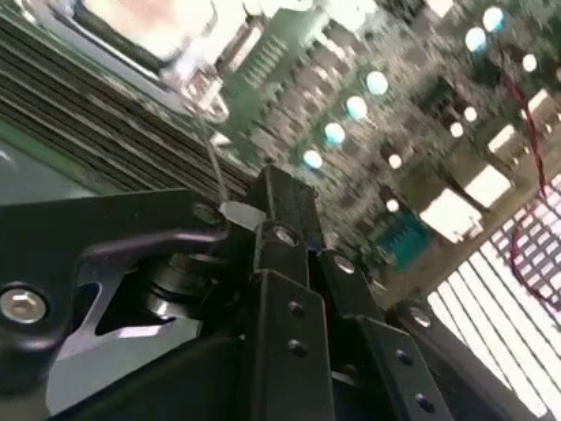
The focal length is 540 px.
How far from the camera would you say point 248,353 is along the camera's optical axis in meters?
0.082

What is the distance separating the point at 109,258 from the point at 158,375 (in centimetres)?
2.5

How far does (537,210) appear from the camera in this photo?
21.9cm

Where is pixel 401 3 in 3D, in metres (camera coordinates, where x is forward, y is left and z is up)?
(0.213, -0.046, 0.080)

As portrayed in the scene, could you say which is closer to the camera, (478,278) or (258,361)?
(258,361)

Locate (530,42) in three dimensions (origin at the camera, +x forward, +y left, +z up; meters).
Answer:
(0.231, -0.103, 0.069)

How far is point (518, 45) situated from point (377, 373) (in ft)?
0.618

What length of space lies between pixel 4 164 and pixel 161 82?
74 mm

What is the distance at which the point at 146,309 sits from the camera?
0.359 feet

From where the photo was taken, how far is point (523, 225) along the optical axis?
0.724ft

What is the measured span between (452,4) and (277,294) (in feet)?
0.506

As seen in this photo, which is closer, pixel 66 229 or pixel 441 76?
pixel 66 229

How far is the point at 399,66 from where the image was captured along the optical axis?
0.754ft

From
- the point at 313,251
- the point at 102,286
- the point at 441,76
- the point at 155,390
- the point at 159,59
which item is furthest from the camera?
the point at 441,76

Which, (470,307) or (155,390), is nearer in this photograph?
(155,390)

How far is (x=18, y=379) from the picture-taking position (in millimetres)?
68

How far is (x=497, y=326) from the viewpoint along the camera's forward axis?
204 millimetres

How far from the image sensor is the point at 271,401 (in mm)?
71

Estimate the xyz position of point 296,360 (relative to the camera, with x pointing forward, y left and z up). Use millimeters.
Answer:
(82, -2, -23)

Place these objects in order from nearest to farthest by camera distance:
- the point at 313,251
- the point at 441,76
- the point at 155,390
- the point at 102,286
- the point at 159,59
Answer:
the point at 155,390
the point at 102,286
the point at 313,251
the point at 159,59
the point at 441,76

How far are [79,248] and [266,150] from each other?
16.1cm

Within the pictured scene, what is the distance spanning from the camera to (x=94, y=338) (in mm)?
99

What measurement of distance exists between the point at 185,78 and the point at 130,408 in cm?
16.9
